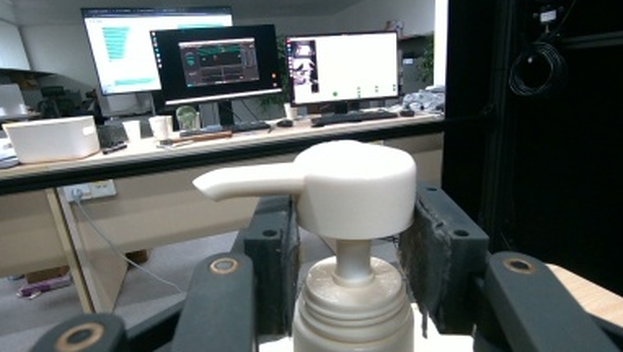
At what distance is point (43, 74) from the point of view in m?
4.792

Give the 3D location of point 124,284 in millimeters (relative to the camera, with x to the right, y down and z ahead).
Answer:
(-969, 565, 1845)

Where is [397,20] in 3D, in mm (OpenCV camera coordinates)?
(1505, -2725, 6188)

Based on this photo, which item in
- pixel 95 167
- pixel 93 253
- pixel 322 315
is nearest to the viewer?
pixel 322 315

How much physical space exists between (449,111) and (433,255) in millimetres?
1399

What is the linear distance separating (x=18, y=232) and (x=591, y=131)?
202.8 cm

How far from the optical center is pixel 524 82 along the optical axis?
1212 millimetres

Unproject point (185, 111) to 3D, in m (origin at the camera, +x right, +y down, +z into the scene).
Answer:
(-0.636, -0.324, 1.807)

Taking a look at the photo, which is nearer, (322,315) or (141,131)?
(322,315)

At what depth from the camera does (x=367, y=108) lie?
2.124 metres

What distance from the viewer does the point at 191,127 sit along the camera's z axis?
5.998ft

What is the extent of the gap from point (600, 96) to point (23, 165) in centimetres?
199.0

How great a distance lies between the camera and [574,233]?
1.241 m

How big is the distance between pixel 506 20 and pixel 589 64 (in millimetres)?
302

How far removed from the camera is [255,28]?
6.155ft

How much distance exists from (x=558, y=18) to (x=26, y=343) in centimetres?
233.4

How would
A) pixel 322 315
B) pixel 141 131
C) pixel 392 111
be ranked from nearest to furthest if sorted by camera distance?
pixel 322 315 < pixel 141 131 < pixel 392 111

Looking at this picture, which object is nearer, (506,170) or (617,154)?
(617,154)

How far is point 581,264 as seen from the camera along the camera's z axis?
1.245 metres

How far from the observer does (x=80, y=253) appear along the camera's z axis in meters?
1.409

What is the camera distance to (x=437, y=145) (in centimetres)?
187.6

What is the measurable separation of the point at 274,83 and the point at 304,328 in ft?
6.445

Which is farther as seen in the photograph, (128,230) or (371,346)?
(128,230)
